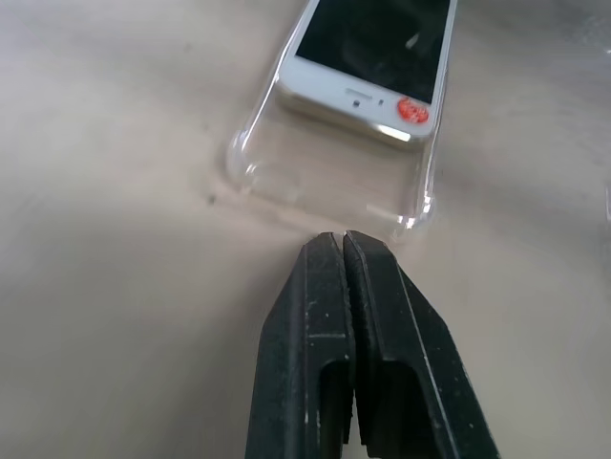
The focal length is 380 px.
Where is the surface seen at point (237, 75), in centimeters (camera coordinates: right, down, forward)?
(-2.2, -5.1, 12.3)

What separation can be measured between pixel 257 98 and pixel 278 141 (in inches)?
0.71

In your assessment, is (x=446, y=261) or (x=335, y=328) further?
(x=446, y=261)

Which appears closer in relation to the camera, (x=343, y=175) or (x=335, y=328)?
(x=335, y=328)

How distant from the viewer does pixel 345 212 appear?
109mm

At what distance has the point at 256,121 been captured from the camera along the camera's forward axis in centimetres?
11.6

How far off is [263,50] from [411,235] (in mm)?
82

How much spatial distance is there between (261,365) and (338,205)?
2.33 inches

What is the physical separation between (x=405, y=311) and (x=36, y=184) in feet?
0.310

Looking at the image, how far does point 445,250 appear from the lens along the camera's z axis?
0.358 feet

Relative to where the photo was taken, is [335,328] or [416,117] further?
[416,117]

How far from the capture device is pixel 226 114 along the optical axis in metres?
0.115

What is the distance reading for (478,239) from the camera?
4.45 inches

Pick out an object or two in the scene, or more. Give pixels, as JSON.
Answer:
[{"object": "clear plastic phone case", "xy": [329, 173]}]

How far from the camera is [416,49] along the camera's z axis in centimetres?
13.5

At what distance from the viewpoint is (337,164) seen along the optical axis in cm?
11.5

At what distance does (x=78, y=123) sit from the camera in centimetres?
10.5

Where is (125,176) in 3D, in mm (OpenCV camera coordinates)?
(-48, -15, 101)
